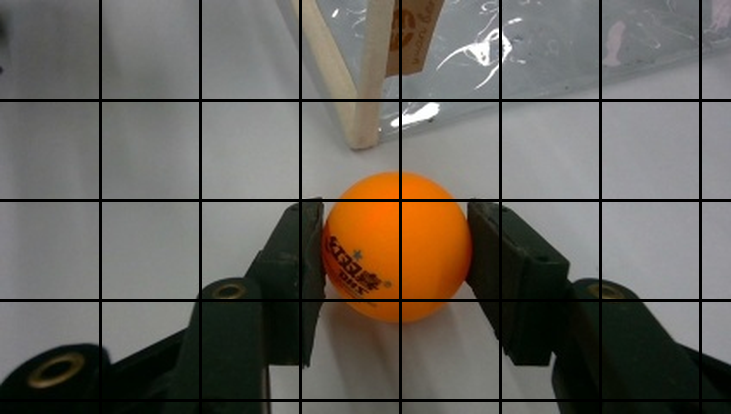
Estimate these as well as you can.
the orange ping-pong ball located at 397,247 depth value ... 74 millimetres
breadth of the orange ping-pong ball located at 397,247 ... 33 millimetres
